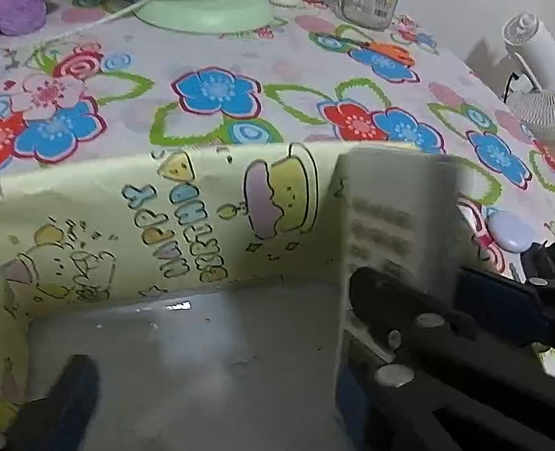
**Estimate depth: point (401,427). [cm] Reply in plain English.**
Measured from the camera, point (401,427) is 6 centimetres away.

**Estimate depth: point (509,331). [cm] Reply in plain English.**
Measured from the camera, point (509,331) is 11 centimetres away.

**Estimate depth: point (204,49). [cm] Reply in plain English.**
Measured from the camera, point (204,49) is 39 centimetres away.

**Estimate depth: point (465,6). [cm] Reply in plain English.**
Measured from the camera, point (465,6) is 70 centimetres away.

